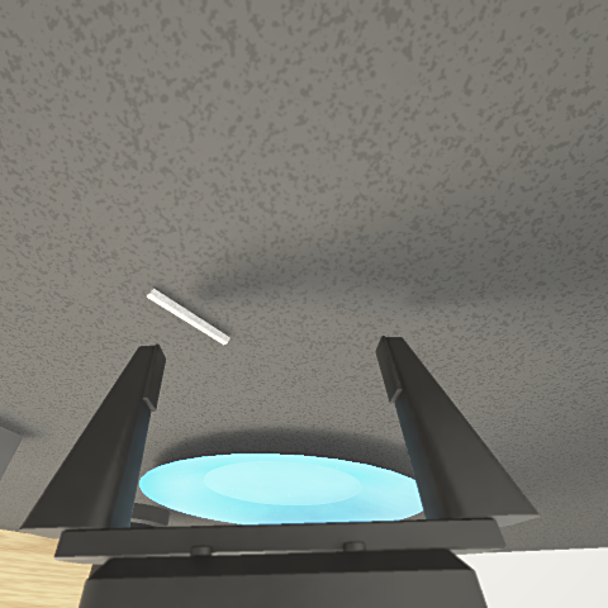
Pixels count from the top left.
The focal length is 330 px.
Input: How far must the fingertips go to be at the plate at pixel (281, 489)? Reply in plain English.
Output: 268mm.
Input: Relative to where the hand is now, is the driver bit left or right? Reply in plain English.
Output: Left.
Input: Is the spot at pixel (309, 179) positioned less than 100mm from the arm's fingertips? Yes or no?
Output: yes
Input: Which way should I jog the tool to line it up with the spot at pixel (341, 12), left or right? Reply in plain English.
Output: Right, I think.
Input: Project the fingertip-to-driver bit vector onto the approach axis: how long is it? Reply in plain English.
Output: The driver bit: 20mm.
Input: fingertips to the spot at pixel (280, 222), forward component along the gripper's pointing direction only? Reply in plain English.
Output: The spot at pixel (280, 222): 22mm.
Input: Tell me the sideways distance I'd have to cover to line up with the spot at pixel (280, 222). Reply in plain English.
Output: Best guess: 4mm right.
